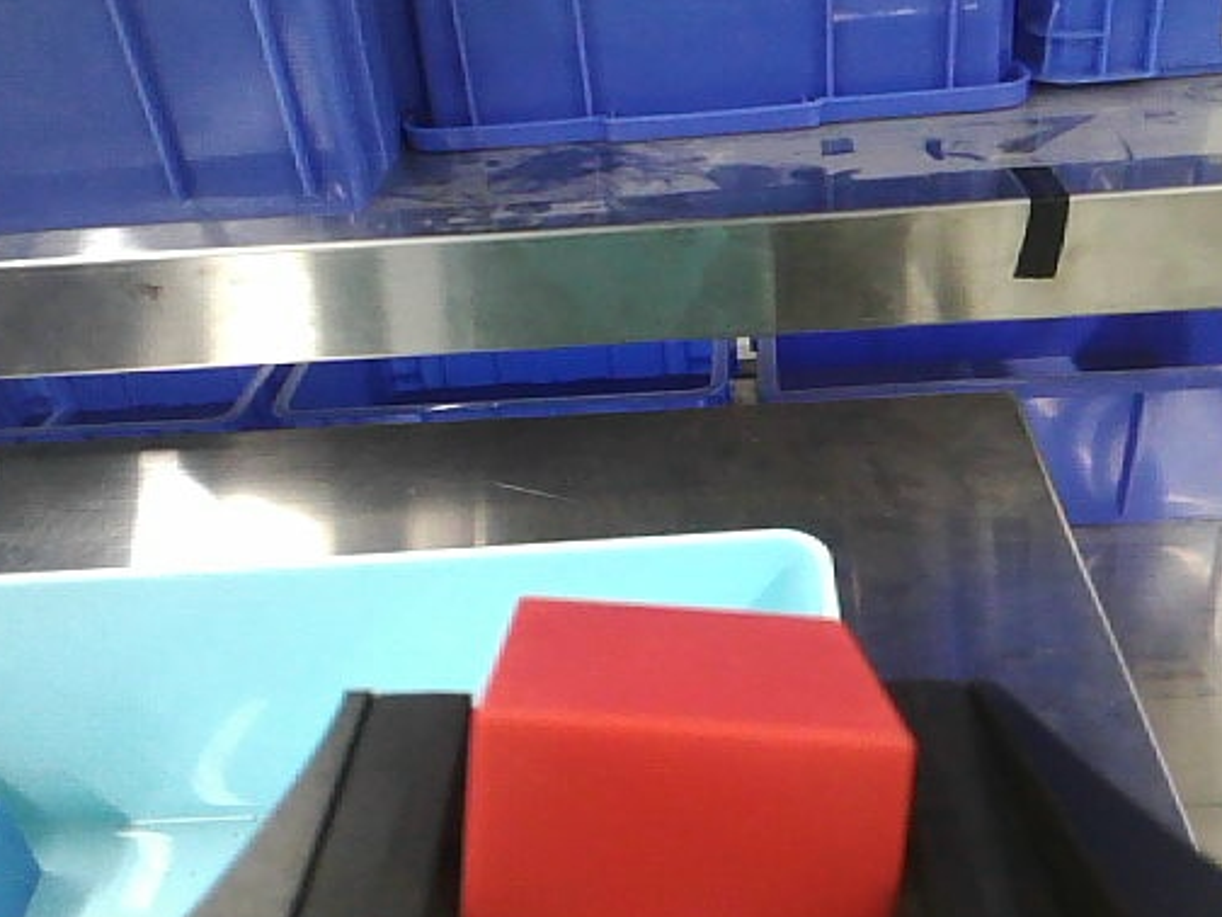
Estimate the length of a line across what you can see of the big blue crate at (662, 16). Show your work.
Physical span ≈ 33.0 cm
Edges: (417, 24), (1013, 5)
Apparent span = √((1013 - 417)² + (24 - 5)²) = 596 px
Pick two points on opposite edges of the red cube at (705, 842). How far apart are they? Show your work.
Physical span ≈ 3.3 cm
Edges: (465, 827), (903, 856)
Apparent span = √((903 - 465)² + (856 - 827)²) = 439 px
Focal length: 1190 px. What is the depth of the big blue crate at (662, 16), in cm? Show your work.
Distance = focal length × physical span / apparent span = 1190 × 33.0 / 596 = 65.9 cm
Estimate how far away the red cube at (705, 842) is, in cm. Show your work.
Distance = focal length × physical span / apparent span = 1190 × 3.3 / 439 = 8.9 cm
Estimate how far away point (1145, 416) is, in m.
1.06
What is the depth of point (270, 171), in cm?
60.3
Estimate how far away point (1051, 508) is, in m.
0.50
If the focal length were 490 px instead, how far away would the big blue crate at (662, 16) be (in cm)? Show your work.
Distance = focal length × physical span / apparent span = 490 × 33.0 / 596 = 27.1 cm
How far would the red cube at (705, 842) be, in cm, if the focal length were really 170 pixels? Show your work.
Distance = focal length × physical span / apparent span = 170 × 3.3 / 439 = 1.3 cm
